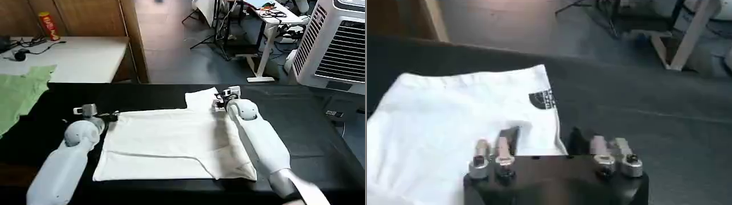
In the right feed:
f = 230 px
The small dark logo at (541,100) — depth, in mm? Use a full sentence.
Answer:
The camera is separated from the small dark logo at (541,100) by 236 mm.
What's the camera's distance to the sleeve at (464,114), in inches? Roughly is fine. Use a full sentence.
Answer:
The range from the camera to the sleeve at (464,114) is 9 in.
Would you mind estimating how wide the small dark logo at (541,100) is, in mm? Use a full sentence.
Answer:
Edge to edge, the small dark logo at (541,100) spans 24 mm.
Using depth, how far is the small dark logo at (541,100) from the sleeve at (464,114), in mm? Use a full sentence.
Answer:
The distance separating the small dark logo at (541,100) and the sleeve at (464,114) is roughly 77 mm.
